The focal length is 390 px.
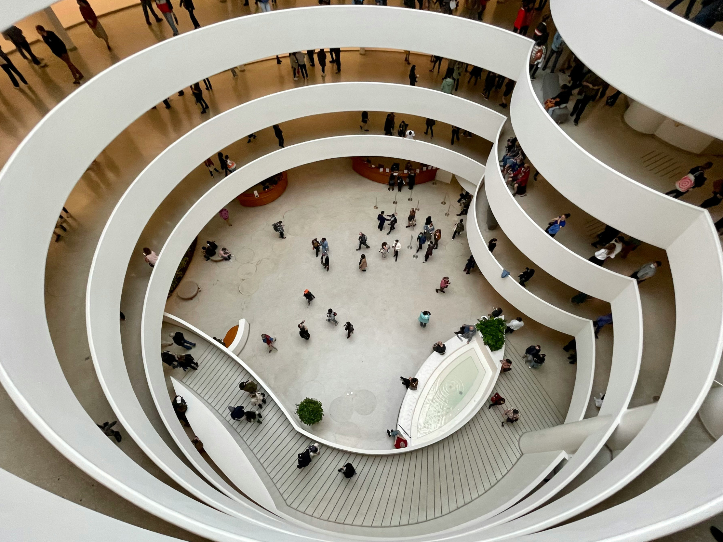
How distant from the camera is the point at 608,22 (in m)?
7.65

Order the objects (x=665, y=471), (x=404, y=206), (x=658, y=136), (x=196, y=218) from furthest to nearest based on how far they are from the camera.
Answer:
1. (x=404, y=206)
2. (x=196, y=218)
3. (x=658, y=136)
4. (x=665, y=471)

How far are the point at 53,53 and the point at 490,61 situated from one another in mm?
12896

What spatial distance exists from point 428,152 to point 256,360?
1063 cm

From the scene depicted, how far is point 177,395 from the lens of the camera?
38.9 feet

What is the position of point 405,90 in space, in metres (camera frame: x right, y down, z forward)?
(1.61, -6.66, 14.56)

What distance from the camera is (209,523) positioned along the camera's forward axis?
5.43 metres

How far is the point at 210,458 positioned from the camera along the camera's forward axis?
37.7 feet

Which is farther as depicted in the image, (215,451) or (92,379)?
(215,451)

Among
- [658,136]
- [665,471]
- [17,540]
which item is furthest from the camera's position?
[658,136]

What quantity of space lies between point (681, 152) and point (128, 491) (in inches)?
519

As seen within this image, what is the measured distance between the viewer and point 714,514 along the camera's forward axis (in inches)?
167

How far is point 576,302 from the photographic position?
485 inches

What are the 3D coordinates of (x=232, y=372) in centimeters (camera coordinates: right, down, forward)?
(-424, 334, 1296)

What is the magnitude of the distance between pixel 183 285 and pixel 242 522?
35.0 feet

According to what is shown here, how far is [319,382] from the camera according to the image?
13.6 meters

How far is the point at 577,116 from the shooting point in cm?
1038

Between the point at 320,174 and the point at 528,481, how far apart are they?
49.3 feet

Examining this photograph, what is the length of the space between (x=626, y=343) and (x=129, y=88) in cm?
1373

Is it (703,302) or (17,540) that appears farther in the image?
(703,302)

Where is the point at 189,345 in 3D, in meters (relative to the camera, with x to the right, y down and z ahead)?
(-5.73, 2.48, 13.07)

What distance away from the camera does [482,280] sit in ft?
52.2

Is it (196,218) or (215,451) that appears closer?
(215,451)
